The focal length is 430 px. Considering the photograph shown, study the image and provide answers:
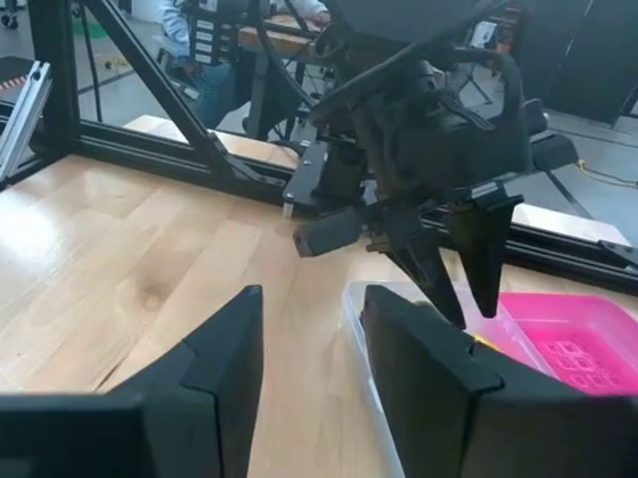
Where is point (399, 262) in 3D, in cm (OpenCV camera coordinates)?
(5.4, 1.6, 30.1)

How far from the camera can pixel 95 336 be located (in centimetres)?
29.8

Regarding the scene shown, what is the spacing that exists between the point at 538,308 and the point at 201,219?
0.34 metres

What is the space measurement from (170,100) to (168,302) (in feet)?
0.81

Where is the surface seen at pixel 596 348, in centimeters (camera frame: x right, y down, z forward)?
(24.7, 9.8, 40.9)

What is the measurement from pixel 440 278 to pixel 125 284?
9.81 inches

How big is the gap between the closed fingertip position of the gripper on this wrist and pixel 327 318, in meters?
0.26

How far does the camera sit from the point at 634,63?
14.736 feet

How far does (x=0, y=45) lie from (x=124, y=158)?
3948 millimetres

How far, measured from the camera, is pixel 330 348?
34.1cm

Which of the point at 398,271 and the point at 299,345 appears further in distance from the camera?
the point at 398,271

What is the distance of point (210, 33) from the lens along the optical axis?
1.67m

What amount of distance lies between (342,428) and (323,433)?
1.4 centimetres

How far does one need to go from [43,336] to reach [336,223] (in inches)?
8.77

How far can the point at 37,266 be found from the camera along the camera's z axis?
0.34 meters

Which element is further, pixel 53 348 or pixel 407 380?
pixel 53 348

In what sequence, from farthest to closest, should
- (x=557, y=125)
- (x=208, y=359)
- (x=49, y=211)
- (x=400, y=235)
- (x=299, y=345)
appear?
(x=557, y=125) → (x=49, y=211) → (x=299, y=345) → (x=400, y=235) → (x=208, y=359)

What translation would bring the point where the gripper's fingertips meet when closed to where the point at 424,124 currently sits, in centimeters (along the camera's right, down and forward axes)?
(5.9, -8.4, 14.2)

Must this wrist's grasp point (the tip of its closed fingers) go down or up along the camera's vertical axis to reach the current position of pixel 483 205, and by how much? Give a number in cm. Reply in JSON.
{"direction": "up", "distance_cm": 3.8}

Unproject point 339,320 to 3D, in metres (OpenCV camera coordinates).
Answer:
(0.017, 0.069, 0.371)

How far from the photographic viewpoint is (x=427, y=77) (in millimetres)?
256

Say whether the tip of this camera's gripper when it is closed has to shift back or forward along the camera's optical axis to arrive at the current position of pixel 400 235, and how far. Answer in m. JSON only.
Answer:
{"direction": "forward", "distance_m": 0.153}

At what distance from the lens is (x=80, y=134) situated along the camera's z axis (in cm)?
52.3

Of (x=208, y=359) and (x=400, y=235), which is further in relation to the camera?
(x=400, y=235)

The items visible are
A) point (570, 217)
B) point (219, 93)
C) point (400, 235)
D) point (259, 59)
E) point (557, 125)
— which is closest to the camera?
point (400, 235)

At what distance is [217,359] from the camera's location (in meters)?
0.07

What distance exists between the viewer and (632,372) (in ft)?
1.27
